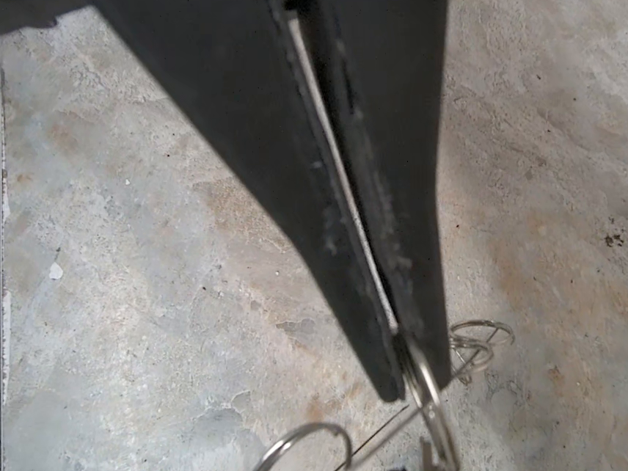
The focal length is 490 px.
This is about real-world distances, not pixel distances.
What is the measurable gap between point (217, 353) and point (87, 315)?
0.221 feet

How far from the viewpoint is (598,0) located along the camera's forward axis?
0.331 m

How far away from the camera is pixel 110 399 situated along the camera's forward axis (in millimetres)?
259

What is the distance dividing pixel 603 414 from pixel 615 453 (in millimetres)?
18

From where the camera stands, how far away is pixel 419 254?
70mm

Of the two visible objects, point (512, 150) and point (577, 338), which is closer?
point (577, 338)

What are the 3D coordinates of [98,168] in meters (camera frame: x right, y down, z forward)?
(-0.116, -0.036, 0.305)

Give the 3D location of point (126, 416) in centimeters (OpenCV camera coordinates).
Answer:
(-8.3, 7.8, 25.6)

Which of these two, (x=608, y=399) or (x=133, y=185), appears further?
(x=133, y=185)

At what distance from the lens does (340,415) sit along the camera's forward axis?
24.6 cm

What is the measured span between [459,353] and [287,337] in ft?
0.292

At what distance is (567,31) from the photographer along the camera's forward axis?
322 millimetres

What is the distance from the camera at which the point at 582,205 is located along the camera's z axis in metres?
0.274

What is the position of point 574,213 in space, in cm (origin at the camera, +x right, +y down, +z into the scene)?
(15.7, -1.2, 27.3)

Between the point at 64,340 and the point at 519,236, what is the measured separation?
241 millimetres

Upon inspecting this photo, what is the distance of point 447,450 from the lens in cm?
8.7

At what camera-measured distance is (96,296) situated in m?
0.278

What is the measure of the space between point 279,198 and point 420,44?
0.026 m

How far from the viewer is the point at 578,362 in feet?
0.798

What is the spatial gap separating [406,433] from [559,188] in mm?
161

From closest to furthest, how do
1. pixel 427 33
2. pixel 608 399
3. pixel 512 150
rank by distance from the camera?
pixel 427 33 → pixel 608 399 → pixel 512 150

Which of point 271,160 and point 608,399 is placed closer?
point 271,160

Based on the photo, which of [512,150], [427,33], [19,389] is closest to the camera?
[427,33]
